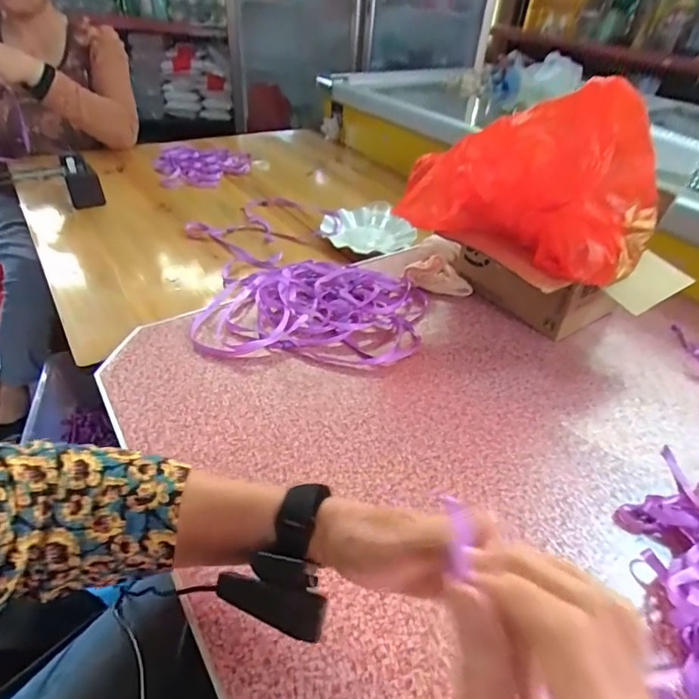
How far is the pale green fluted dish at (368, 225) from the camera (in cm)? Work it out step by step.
Endpoints: (323, 238), (409, 223)
Real size ≈ 16.9 cm
Apparent size = √((409 − 323)² + (238 − 223)²) = 87 px
Focal length ≈ 460 px
Distance = focal length × real size / apparent size = 460 × 16.9 / 87 = 89.4 cm
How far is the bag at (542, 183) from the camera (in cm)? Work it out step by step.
Endpoints: (395, 204), (657, 203)
Real size ≈ 31.2 cm
Apparent size = √((657 − 395)² + (204 − 203)²) = 262 px
Distance = focal length × real size / apparent size = 460 × 31.2 / 262 = 54.8 cm
